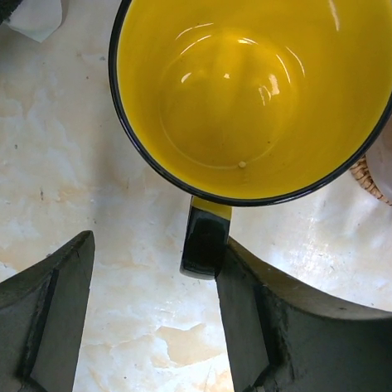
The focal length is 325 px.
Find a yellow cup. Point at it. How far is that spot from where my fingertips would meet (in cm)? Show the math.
Where the fingertips would meet: at (154, 241), depth ~ 14.9 cm
Yellow cup: at (255, 92), depth ~ 17.4 cm
Forward = object depth - fingertip depth = 17.4 - 14.9 = 2.5 cm
Right of the fingertips ~ 5.5 cm
Down from the fingertips ~ -7.7 cm
Distance = sqrt(forward**2 + right**2 + down**2) = sqrt(2.5**2 + 5.5**2 + (-7.7)**2) = 9.8 cm
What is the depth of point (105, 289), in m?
0.21
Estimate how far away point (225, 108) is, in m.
0.18
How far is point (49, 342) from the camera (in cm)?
8.8
